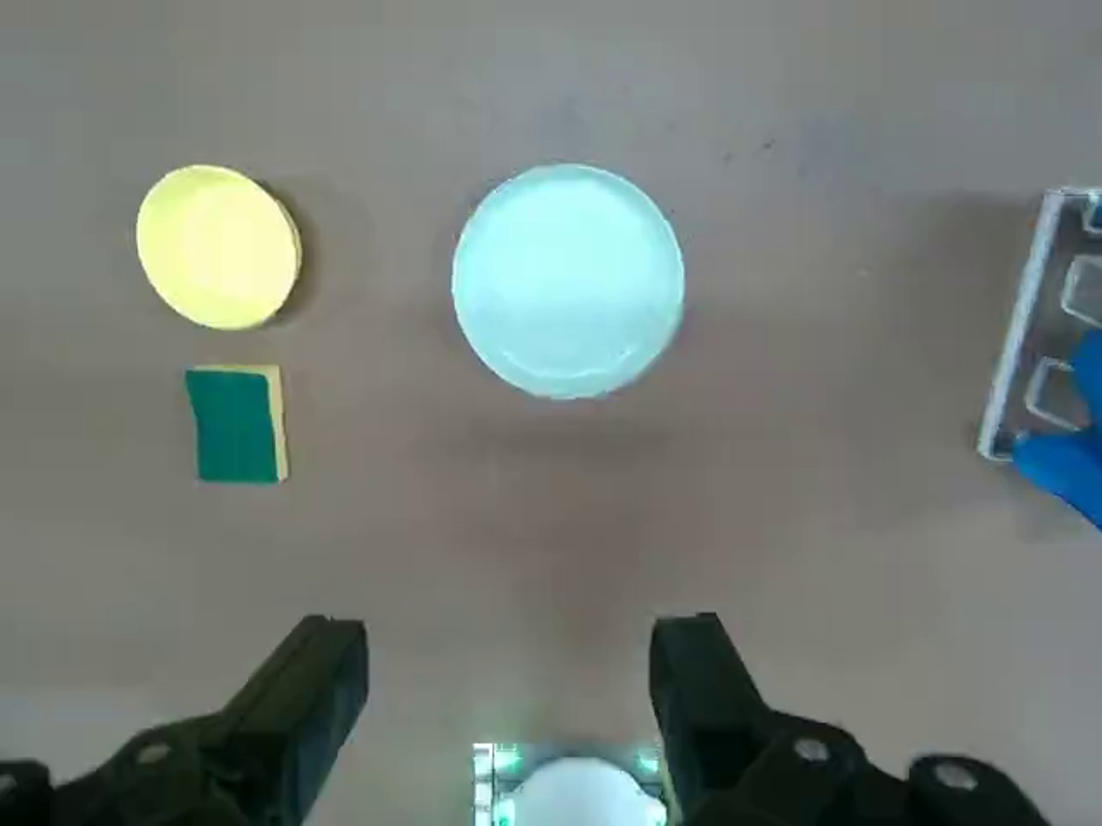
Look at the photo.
Prompt: Not the length, the width: how wide is the pale mint IKEA plate at (569, 267)?
Response: 18 cm

Prompt: Does the sponge at (235, 400) surpass 3.3 cm in width? Answer yes or no.
Response: yes

